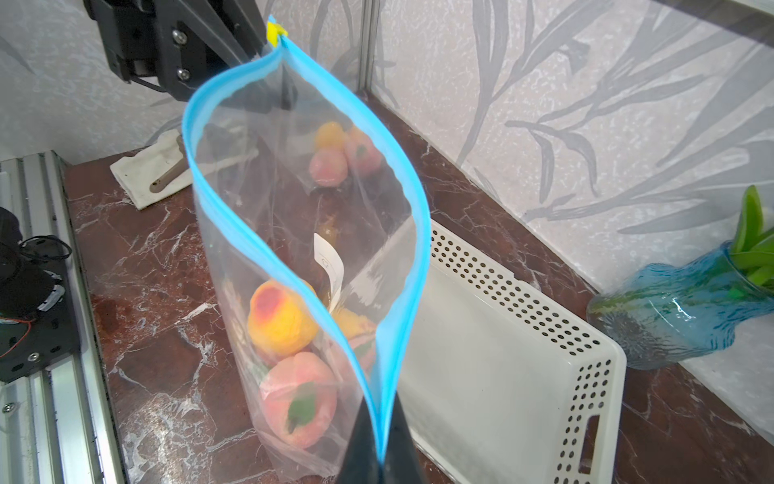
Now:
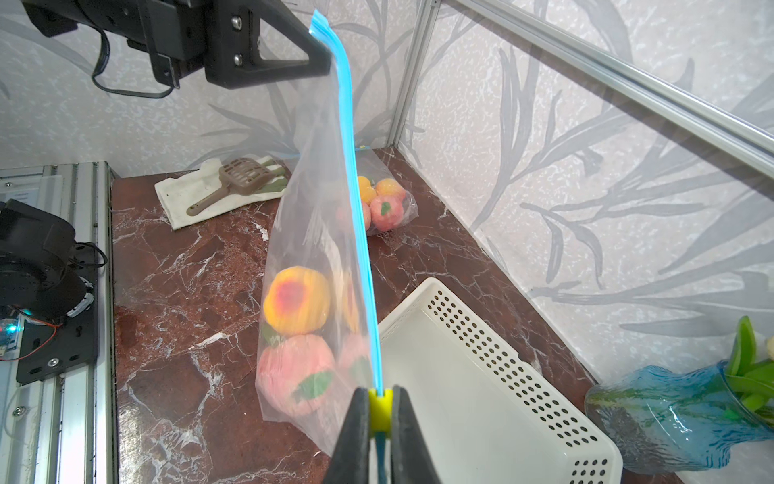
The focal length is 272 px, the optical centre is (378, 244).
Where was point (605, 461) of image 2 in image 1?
[608, 361]
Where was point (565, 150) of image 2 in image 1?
[547, 48]
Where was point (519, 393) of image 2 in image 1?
[519, 314]
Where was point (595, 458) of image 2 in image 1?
[599, 360]
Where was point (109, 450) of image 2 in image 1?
[110, 430]
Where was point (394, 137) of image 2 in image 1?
[365, 79]
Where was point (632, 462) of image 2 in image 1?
[636, 360]
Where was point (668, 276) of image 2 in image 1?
[667, 167]
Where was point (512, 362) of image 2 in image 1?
[508, 283]
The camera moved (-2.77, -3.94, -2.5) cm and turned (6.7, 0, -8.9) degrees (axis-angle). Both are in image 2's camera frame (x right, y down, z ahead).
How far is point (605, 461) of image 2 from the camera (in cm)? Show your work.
Match in image 1: (608, 361)
Lens distortion: small, but non-square pixels can throw off triangulation
Estimated depth ≈ 36.9 cm
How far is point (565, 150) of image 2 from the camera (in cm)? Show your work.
Match in image 1: (547, 48)
Lens distortion: small, but non-square pixels can throw off triangulation
Estimated depth ≈ 51.7 cm
